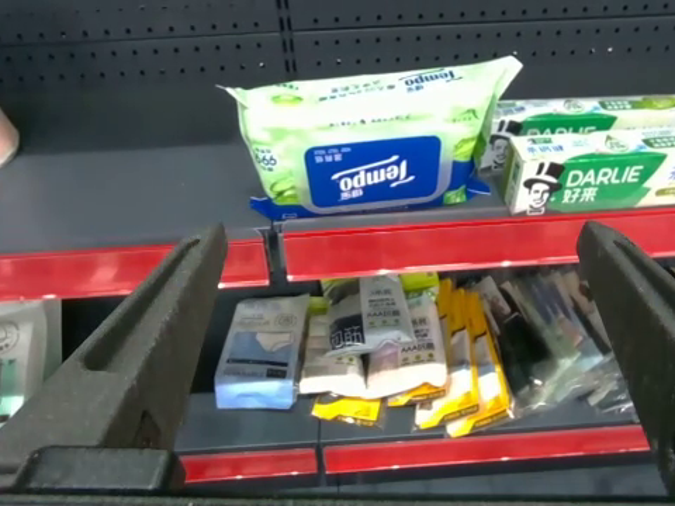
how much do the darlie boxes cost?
i can't tell, since no price for them is readable in the photo.
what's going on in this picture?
a gripper's two dark fingers are in front of dark store shelves with red edge strips, holding packaged goods like wipes, toothpaste boxes and small bagged items.
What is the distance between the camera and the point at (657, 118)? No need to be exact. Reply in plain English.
The point at (657, 118) sits about 36 centimetres away.
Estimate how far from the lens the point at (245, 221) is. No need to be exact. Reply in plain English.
It's roughly 39 centimetres from the lens.
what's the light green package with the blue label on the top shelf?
a pack of tempo wipes
